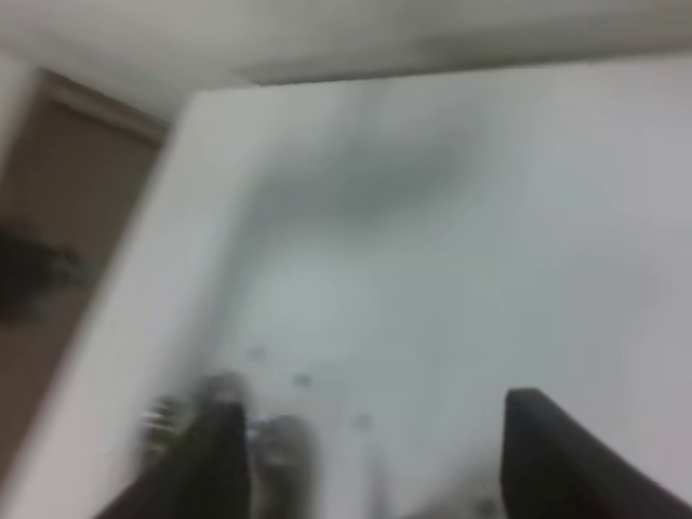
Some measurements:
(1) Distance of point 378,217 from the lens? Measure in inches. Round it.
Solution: 16
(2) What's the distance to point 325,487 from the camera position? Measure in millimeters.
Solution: 347
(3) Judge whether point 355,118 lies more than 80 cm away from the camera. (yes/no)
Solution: No.
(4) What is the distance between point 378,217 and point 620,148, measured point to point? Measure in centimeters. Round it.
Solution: 15
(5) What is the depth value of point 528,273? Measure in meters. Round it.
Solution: 0.30
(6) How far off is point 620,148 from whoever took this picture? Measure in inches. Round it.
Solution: 11
